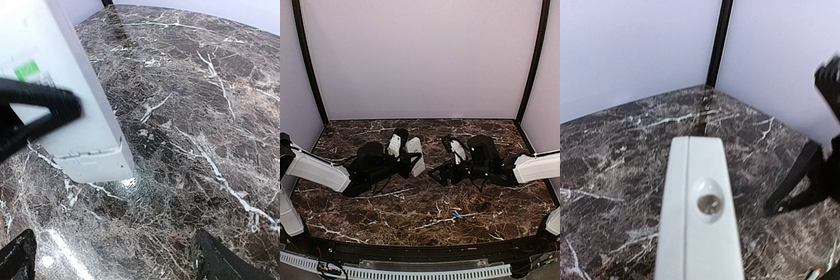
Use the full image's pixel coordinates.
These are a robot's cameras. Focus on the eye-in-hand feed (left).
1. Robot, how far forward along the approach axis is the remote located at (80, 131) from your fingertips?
0.049 meters
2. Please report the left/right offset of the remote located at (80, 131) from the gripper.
left by 0.020 meters
